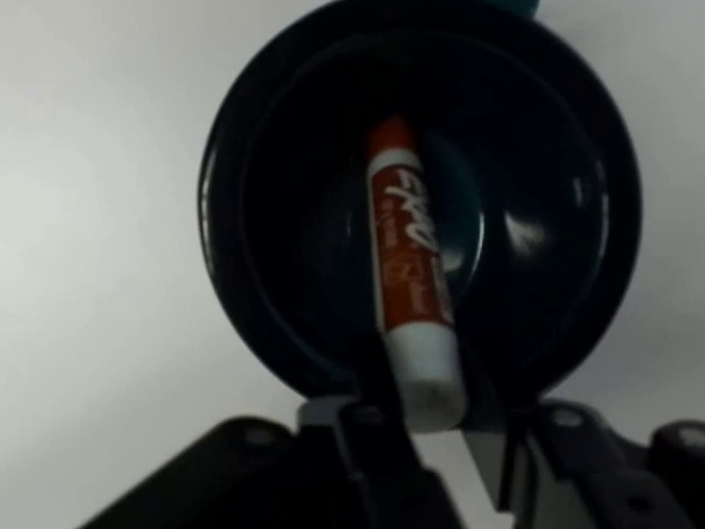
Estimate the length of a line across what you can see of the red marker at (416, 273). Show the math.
Actual span ≈ 1.5 cm
Edges: (374, 281), (442, 269)
Span in pixels = sqrt((442 - 374)^2 + (281 - 269)^2) = 69 px
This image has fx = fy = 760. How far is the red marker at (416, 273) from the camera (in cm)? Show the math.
Distance = focal length * actual span / span in pixels = 760 * 1.5 / 69 = 16.5 cm
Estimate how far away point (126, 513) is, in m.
0.101
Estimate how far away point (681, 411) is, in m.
0.273
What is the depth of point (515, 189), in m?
0.187
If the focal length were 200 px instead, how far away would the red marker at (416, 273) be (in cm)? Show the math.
Distance = focal length * actual span / span in pixels = 200 * 1.5 / 69 = 4.3 cm
